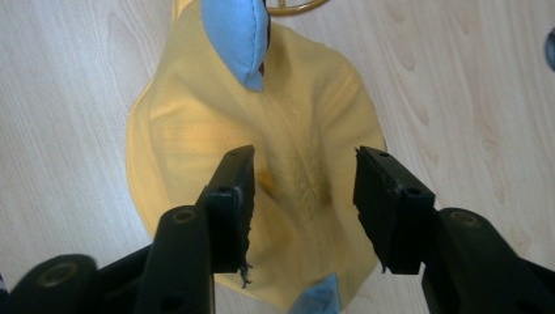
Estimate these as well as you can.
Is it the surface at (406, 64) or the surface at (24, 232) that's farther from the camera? surface at (406, 64)
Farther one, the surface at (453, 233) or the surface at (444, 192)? surface at (444, 192)
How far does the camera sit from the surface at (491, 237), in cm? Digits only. 6.2
